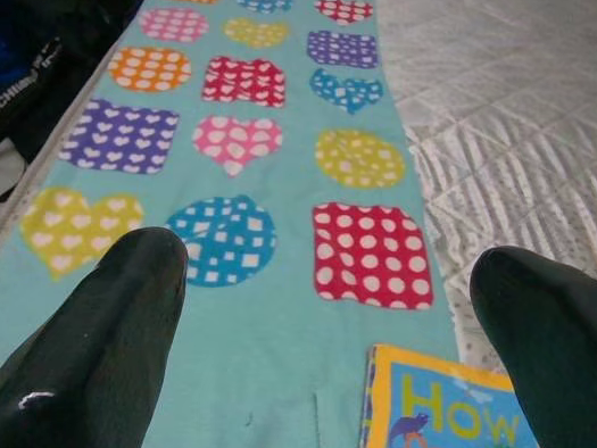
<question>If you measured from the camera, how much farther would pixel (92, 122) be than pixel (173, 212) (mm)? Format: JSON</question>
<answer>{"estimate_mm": 91}</answer>
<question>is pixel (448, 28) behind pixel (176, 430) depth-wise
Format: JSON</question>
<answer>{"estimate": true}</answer>
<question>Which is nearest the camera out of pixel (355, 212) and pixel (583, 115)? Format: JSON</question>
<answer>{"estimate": "pixel (355, 212)"}</answer>
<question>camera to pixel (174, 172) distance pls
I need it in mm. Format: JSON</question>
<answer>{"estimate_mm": 591}</answer>
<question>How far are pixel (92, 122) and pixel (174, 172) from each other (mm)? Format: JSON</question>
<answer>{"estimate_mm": 148}</answer>
